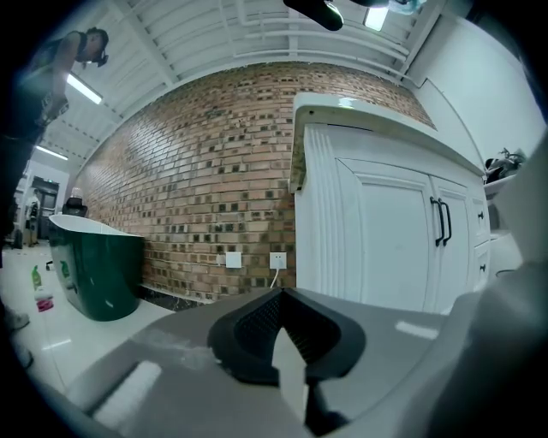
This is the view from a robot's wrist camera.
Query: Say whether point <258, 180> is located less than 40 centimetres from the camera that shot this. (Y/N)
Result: N.
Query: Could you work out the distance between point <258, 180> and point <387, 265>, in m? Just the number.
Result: 0.670
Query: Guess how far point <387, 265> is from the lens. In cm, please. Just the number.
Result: 19.5
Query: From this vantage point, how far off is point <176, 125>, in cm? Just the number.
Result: 83.2
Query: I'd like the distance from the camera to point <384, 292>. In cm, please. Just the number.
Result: 18.8
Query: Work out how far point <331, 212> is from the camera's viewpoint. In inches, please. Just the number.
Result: 8.2
